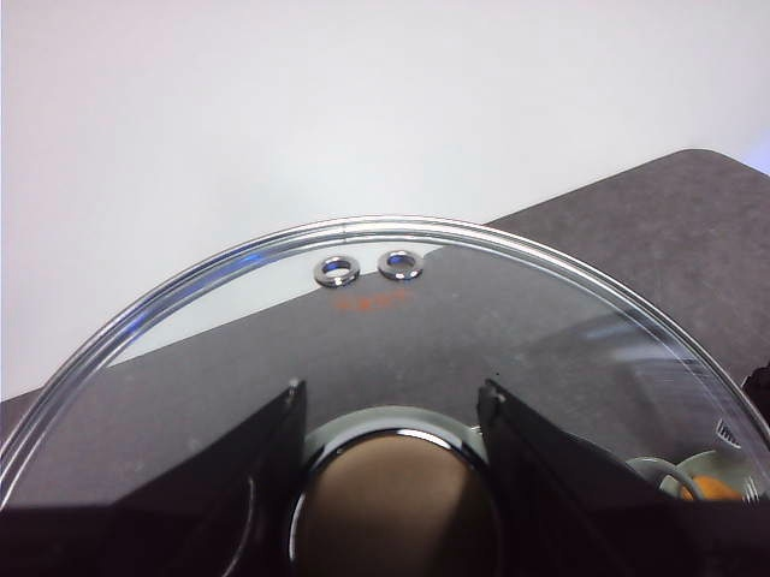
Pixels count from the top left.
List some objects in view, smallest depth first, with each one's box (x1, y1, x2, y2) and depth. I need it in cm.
metal ring: [314, 256, 360, 288]; 20.6 cm
metal ring: [378, 250, 424, 281]; 20.9 cm

